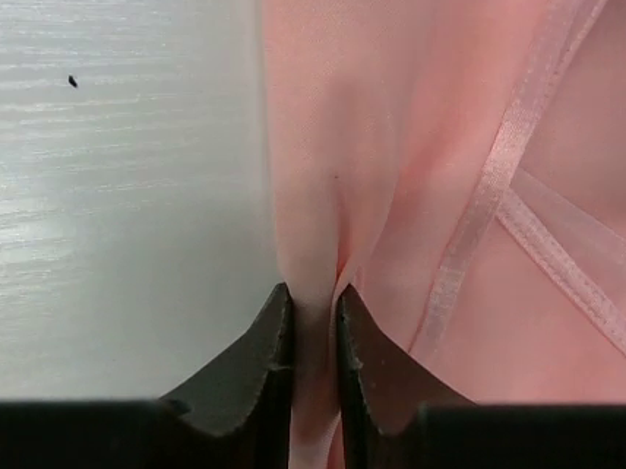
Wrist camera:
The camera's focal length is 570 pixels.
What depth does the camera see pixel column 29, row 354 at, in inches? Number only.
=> 5.4
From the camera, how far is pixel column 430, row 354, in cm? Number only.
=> 17.0
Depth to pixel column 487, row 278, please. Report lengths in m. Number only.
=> 0.168
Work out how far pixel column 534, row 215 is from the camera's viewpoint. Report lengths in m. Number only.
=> 0.168
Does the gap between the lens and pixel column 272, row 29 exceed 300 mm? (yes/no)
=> No
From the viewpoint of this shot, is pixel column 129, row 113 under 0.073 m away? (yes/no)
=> No
